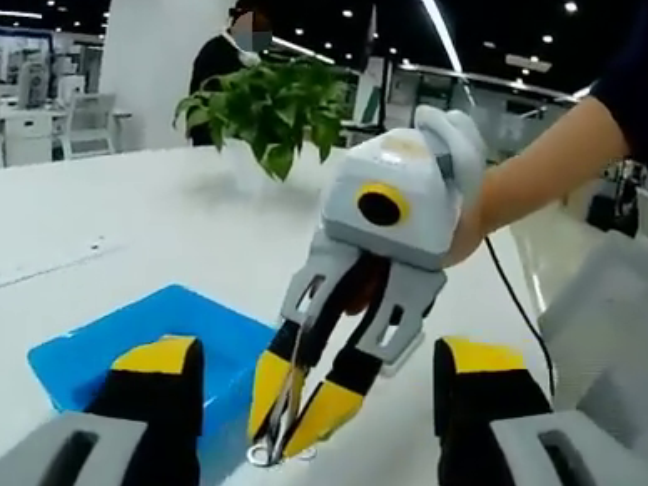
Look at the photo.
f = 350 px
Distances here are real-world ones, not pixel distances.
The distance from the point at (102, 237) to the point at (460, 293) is 587 millimetres.
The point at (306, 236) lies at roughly 671 millimetres from the camera.
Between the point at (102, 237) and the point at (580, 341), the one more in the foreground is the point at (580, 341).
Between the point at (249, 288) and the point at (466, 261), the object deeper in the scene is the point at (466, 261).
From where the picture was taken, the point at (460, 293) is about 534 millimetres away.
